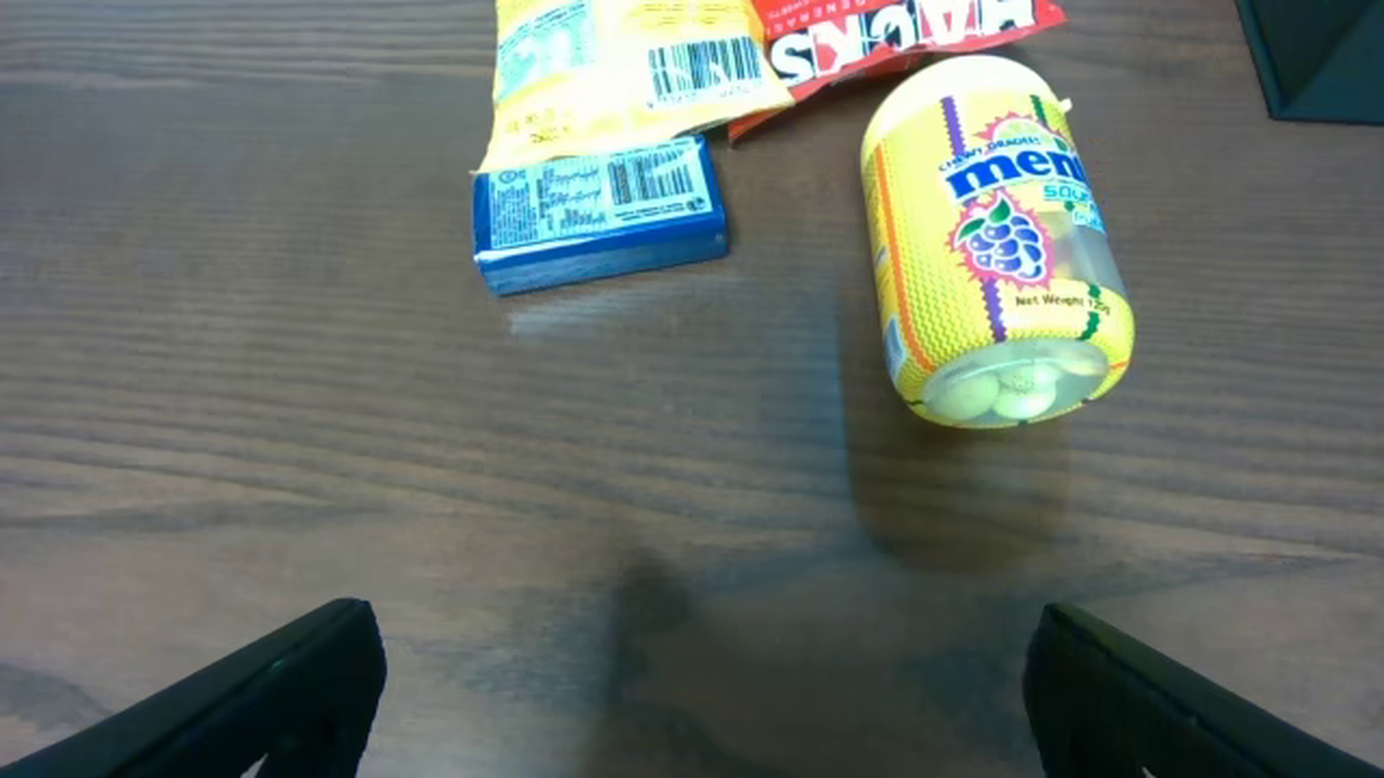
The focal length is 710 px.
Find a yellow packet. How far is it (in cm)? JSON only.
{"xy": [621, 72], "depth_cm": 23.5}
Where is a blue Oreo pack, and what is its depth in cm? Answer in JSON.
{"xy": [602, 215], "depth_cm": 21.4}
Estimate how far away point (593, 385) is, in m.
0.211
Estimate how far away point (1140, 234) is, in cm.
22.4
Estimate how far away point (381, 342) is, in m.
0.225
